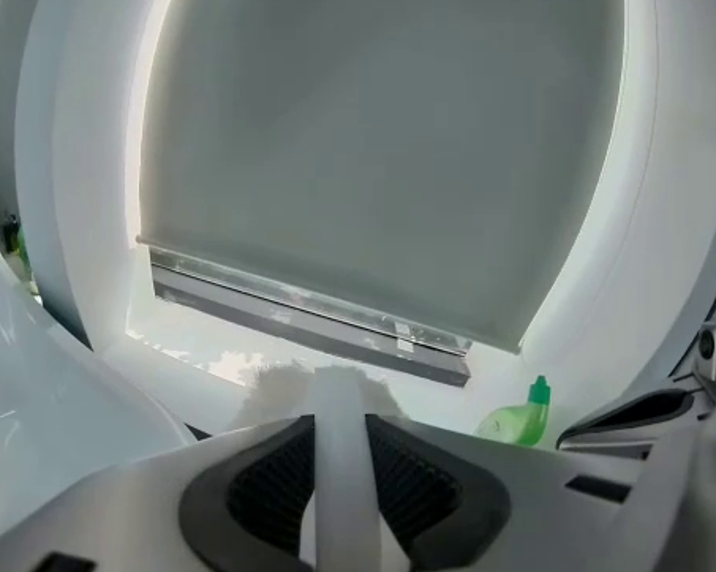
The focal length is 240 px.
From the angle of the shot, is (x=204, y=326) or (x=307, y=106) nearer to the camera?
(x=307, y=106)

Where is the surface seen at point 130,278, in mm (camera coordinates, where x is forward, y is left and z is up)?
(370, 469, 23)

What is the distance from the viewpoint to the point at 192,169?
0.31 metres

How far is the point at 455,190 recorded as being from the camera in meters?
0.30

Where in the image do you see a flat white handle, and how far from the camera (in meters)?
(337, 452), 0.093 meters

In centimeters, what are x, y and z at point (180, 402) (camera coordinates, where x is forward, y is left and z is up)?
(31.1, 29.6, -19.5)

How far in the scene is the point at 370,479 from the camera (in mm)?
86

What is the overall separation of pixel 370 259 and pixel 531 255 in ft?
0.82

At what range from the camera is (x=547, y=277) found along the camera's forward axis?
0.34 metres

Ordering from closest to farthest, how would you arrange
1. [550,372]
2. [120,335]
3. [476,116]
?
[476,116]
[550,372]
[120,335]

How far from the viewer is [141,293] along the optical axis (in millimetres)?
409

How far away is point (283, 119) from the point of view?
28.1 centimetres

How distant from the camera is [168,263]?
1.883 feet

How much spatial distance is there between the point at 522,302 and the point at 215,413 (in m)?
0.54

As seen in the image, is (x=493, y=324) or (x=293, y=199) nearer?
(x=293, y=199)

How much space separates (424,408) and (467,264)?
314mm

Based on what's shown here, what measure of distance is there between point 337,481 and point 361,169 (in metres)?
0.33

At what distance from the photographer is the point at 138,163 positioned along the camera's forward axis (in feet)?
1.00
